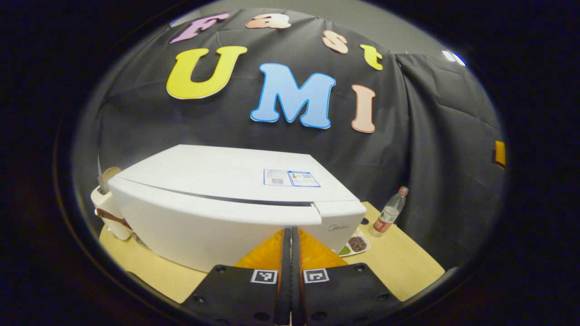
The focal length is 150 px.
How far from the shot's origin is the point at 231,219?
136 millimetres

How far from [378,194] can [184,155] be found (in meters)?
1.014

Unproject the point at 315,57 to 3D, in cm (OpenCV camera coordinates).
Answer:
(12.2, -62.0, 52.3)

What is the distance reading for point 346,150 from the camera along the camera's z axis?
2.300 ft

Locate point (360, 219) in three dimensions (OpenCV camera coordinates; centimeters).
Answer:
(9.9, 8.6, 17.7)

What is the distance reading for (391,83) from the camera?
2.187ft

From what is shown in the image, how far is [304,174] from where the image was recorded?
0.275 meters

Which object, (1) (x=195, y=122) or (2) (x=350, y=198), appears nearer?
(2) (x=350, y=198)

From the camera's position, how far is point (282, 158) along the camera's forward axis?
0.361 metres

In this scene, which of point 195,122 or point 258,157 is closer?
point 258,157

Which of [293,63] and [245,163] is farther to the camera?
[293,63]

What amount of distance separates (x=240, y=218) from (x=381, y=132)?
88.1 cm

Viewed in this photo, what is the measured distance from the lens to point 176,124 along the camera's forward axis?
1.386 feet

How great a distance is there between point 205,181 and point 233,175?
4.9cm

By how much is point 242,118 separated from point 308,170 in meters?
0.400

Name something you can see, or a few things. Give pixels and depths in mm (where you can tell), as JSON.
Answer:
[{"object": "light wooden table", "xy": [398, 267]}, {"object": "pale container", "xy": [117, 229]}, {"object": "clear bottle", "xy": [389, 213]}, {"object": "microwave oven", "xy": [217, 199], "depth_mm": 157}]

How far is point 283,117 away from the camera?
22.93 inches

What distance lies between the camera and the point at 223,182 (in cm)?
19.4
